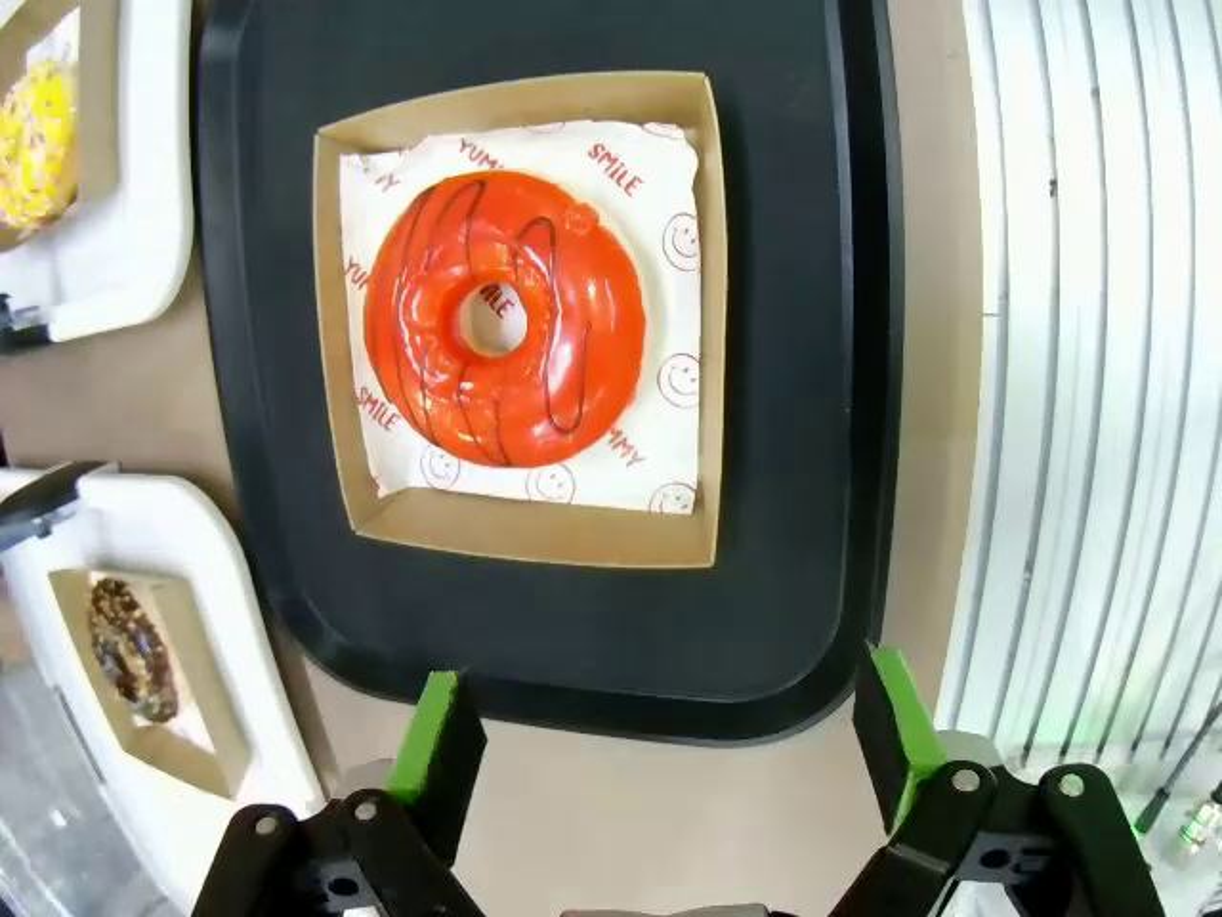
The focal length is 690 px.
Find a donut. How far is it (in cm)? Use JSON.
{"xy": [527, 405], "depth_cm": 21.0}
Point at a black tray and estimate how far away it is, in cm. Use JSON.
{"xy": [736, 650], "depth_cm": 25.5}
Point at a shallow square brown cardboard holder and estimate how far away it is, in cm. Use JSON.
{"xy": [464, 524], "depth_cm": 24.3}
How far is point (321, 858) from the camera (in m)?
0.087
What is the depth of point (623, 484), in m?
0.237
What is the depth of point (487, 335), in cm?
23.2
